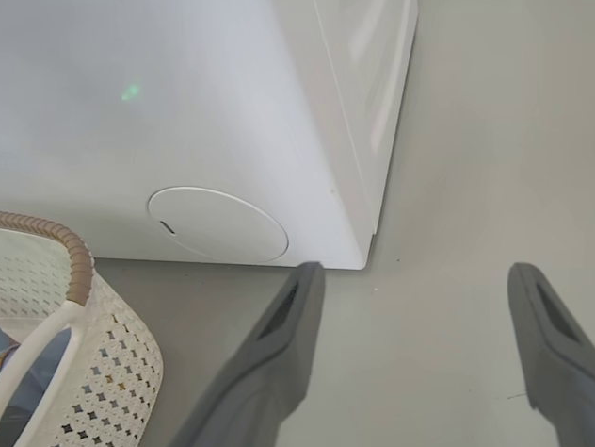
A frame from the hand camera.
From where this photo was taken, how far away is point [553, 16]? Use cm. Along the camera's viewing axis, point [553, 16] is 54.8 cm out.
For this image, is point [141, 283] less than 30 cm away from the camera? no
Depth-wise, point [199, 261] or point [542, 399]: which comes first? Between point [199, 261] and point [542, 399], the one closer to the camera is point [542, 399].
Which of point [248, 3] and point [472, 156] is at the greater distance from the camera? Of the two, point [248, 3] and point [472, 156], the farther is point [472, 156].
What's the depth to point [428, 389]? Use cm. The depth of point [428, 389] is 33.3 cm.
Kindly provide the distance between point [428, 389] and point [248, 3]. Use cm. As the crow flies, point [428, 389] to point [248, 3] is 27.6 cm.
